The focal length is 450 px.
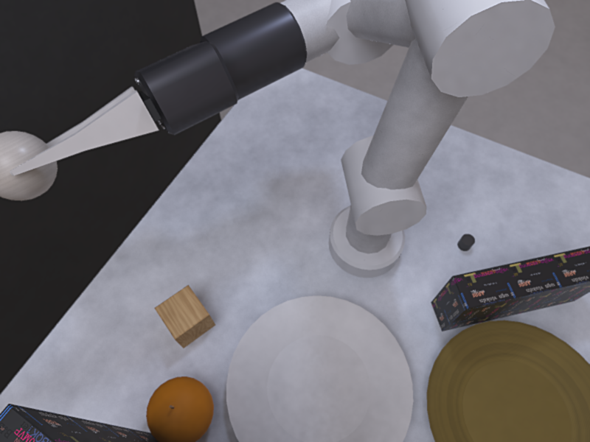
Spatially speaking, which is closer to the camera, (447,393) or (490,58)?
(490,58)

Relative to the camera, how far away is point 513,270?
485mm

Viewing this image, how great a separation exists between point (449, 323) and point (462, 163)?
10.37 inches

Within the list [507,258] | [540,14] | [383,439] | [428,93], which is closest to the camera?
[540,14]

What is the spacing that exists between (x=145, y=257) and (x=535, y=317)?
505 millimetres

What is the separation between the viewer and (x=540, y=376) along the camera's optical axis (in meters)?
0.52

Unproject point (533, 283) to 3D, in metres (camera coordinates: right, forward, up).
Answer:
(0.256, 0.478, -0.067)

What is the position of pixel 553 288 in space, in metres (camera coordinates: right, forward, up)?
(0.275, 0.475, -0.072)

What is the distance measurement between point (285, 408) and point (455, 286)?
232mm

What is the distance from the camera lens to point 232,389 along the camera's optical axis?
1.638 ft

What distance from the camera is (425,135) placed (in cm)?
36.1

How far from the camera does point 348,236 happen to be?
560mm

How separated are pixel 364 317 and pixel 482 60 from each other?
339mm

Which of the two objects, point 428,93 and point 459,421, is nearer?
point 428,93

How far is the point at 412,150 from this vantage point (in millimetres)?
377

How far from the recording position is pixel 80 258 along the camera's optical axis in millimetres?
802

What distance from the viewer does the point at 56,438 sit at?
0.24m
